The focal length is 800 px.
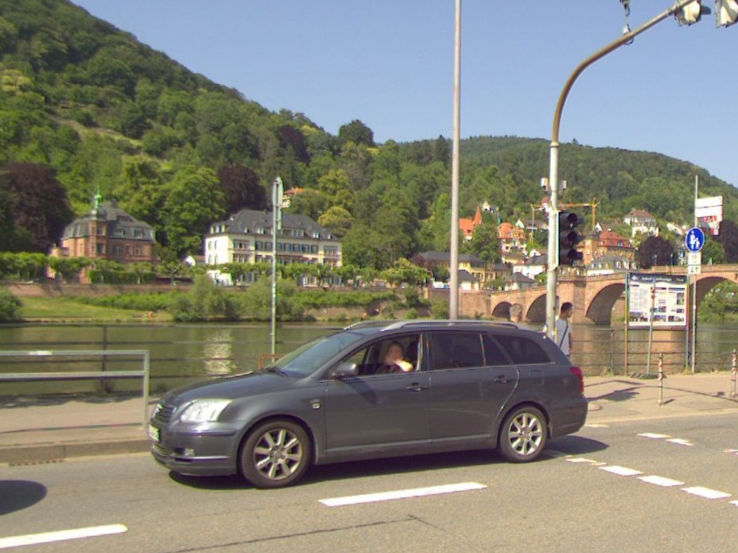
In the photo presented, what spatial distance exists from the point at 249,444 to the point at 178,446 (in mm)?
586

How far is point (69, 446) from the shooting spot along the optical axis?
374 inches

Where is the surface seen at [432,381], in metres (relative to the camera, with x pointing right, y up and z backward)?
(0.65, -1.02, -8.01)

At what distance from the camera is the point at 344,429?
7.69m

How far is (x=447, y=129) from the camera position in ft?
39.9

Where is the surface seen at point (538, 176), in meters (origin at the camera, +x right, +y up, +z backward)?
(2.79, 1.60, -12.90)

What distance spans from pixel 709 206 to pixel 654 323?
308 centimetres

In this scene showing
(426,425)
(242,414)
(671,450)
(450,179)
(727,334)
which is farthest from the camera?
(727,334)

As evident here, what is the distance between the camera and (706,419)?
1115 centimetres

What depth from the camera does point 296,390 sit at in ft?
24.6

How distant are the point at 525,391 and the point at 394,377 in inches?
60.5

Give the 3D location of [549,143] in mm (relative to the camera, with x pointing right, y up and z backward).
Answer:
(2980, 2130, -12926)

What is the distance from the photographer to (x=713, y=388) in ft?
48.0

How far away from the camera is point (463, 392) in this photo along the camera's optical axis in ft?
26.8

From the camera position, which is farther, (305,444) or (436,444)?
(436,444)

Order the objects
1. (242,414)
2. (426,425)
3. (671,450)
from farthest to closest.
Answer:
(671,450) → (426,425) → (242,414)

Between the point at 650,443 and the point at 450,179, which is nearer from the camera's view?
the point at 650,443

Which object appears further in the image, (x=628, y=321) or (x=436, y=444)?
(x=628, y=321)

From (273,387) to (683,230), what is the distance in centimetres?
1471

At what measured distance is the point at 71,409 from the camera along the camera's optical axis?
37.2ft

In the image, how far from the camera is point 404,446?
795cm

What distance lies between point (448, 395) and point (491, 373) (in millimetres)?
577

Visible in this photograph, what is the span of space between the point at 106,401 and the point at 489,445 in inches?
235
